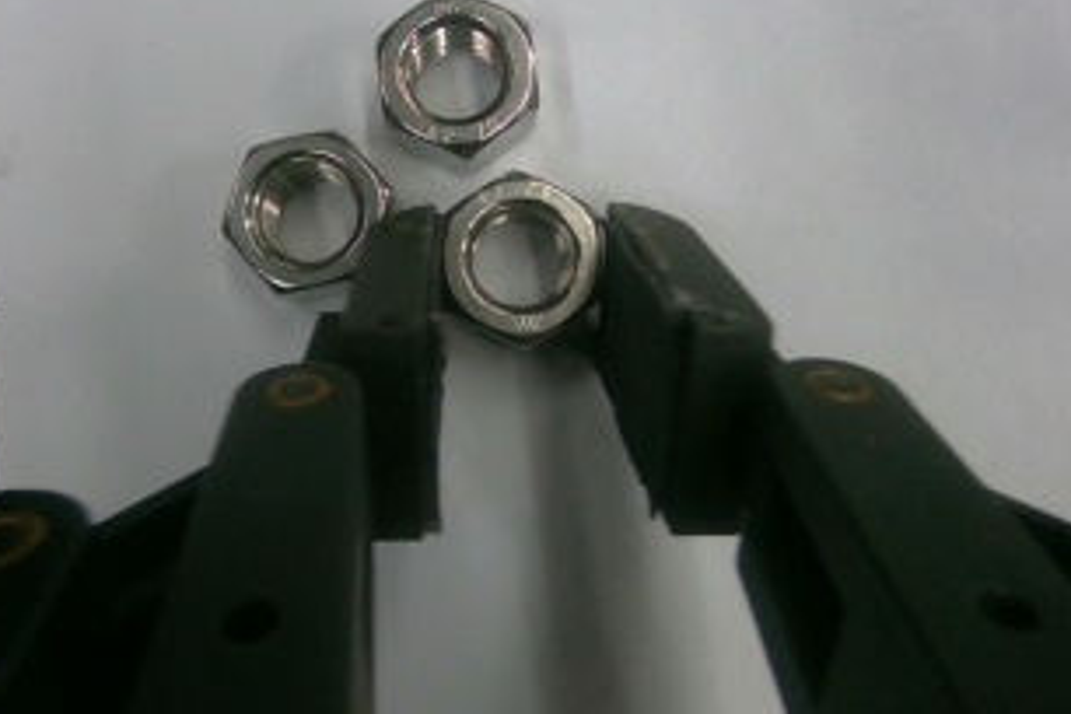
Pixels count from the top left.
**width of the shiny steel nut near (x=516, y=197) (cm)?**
1.8

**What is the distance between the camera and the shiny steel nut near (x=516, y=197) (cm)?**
9.2

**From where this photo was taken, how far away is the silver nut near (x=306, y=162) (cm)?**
10.2

